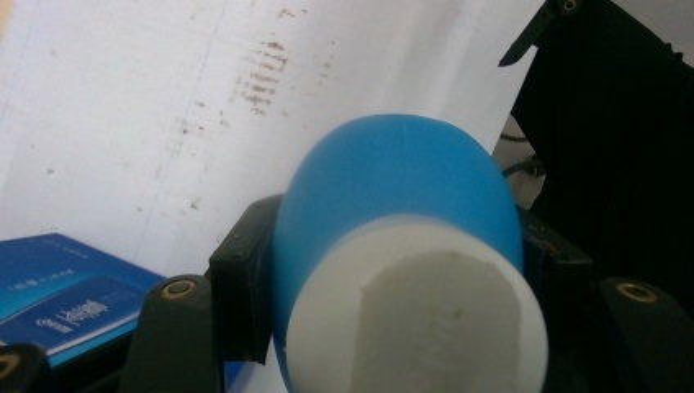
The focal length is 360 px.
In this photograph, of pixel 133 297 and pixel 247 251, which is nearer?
pixel 247 251

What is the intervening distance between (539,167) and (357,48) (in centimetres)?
81.5

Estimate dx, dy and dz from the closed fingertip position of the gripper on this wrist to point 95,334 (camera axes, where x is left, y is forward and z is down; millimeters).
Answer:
(186, 133, 89)

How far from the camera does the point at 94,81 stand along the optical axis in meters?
0.358

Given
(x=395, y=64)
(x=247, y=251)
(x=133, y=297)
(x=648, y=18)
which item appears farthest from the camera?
(x=648, y=18)

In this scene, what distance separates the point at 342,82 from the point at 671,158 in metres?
0.355

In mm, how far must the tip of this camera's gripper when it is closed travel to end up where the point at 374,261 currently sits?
58

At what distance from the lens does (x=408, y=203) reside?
0.066m

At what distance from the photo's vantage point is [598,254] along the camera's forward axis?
0.412m

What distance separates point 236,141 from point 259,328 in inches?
12.13

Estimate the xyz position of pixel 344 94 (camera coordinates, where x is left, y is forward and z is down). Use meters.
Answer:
(0.003, 0.352, -0.102)

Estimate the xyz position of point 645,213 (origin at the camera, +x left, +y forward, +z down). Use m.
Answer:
(-0.316, 0.373, 0.018)

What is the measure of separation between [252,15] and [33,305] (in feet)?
0.996

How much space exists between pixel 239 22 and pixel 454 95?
0.736 ft

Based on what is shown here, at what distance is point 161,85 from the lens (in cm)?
35.7

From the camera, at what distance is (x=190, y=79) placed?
0.355 metres

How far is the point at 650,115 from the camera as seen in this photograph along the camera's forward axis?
407 millimetres

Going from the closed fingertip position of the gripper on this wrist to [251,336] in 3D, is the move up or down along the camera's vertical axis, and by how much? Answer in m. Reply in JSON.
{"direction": "down", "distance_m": 0.022}

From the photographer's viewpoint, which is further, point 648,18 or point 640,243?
point 648,18

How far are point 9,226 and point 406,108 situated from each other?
1.418ft

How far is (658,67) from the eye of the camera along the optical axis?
0.418 meters

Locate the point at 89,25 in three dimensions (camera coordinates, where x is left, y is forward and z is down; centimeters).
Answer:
(26.0, 35.5, -17.3)

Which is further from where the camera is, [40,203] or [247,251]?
[40,203]

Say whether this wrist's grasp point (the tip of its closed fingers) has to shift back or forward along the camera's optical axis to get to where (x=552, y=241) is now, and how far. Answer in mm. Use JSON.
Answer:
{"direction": "back", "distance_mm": 35}

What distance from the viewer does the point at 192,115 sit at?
357mm

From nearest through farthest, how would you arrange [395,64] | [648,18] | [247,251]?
1. [247,251]
2. [395,64]
3. [648,18]

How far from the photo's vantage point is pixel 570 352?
0.238 feet
